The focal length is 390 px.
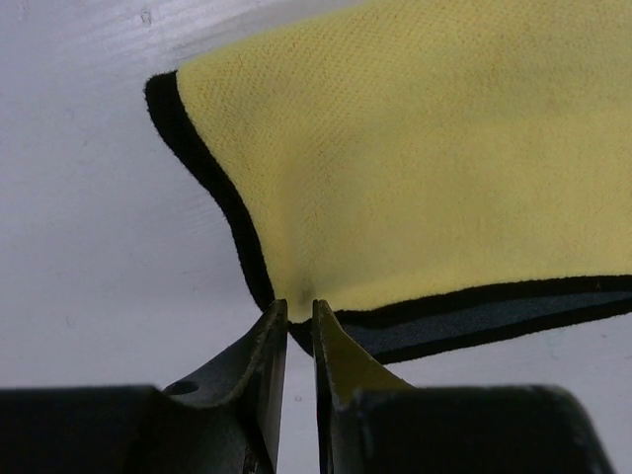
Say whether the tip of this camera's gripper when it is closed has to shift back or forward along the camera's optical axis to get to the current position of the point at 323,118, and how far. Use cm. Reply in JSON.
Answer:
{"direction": "back", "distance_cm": 2.7}

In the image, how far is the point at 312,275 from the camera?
0.161 m

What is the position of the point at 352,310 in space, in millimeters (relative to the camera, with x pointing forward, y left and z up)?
(174, -13, -32)

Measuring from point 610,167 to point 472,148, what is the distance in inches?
2.13

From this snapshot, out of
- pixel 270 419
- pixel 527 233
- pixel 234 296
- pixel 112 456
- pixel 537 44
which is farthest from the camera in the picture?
pixel 234 296

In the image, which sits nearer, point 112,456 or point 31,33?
point 112,456

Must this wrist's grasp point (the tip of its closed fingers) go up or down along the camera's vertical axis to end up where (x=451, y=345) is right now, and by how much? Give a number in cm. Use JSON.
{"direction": "down", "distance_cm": 2.7}

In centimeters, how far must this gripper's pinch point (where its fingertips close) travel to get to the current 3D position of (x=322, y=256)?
2.2

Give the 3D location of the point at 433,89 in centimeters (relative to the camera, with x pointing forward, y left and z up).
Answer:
(11.8, -3.4, 4.7)

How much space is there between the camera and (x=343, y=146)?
5.12 inches

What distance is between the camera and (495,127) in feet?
0.430

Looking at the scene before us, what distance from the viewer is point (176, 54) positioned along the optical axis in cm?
12.5

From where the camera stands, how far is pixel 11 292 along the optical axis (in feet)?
0.569

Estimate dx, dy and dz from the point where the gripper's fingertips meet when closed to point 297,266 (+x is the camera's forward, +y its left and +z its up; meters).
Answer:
(0.010, 0.002, 0.014)

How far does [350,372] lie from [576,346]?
0.169 meters

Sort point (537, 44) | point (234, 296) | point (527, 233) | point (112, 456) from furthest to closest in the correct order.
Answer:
point (234, 296) > point (527, 233) > point (537, 44) > point (112, 456)

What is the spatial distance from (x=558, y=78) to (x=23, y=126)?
0.600 ft

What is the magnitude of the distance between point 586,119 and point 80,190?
187 millimetres

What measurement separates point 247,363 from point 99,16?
117mm

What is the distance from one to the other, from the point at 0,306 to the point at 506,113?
0.752ft

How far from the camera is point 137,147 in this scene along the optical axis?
140 mm

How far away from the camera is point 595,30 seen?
11.2cm

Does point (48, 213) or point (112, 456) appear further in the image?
point (48, 213)

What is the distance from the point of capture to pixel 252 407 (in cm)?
6.4

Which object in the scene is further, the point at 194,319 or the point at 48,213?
the point at 194,319

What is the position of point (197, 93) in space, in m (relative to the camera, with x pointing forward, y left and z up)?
(0.112, 0.036, 0.043)

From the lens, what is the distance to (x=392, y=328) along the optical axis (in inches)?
7.11
